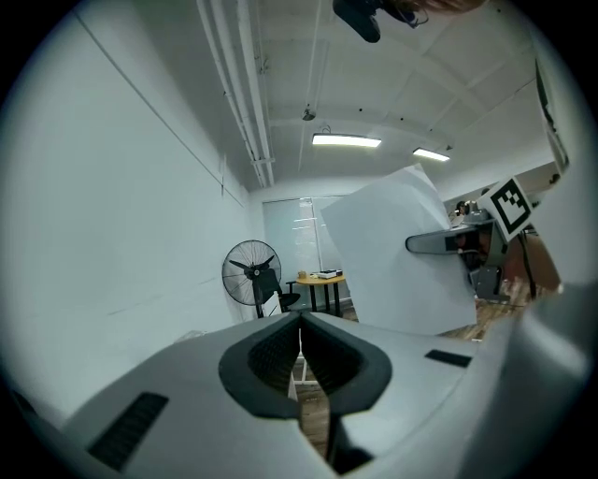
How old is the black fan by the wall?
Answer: I can't tell the fan's age from the photo.
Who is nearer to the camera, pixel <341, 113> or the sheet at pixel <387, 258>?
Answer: The sheet at pixel <387, 258>
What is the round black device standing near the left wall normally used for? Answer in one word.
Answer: Cooling
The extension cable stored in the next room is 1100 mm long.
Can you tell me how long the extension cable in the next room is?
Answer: The extension cable is 1100 mm long.
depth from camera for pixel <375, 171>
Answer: About 322 cm
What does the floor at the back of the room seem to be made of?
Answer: Wood or wood-look planks
